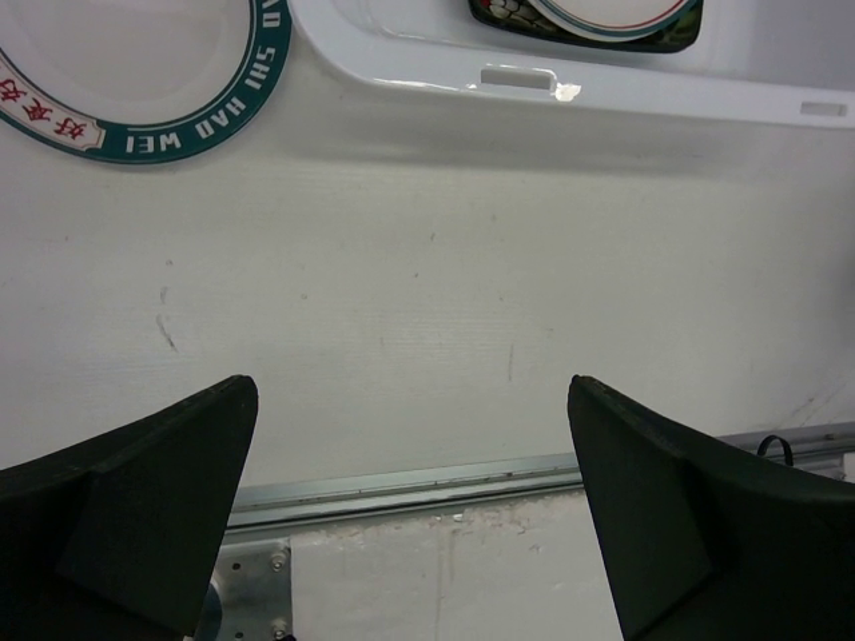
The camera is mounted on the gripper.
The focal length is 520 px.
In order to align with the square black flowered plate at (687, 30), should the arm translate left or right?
right
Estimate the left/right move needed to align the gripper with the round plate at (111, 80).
18.9cm to the left
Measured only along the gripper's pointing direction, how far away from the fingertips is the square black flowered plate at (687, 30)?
approximately 34.3cm
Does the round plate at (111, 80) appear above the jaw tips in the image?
yep
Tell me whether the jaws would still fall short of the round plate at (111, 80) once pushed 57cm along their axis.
nope
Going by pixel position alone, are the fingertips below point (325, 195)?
yep
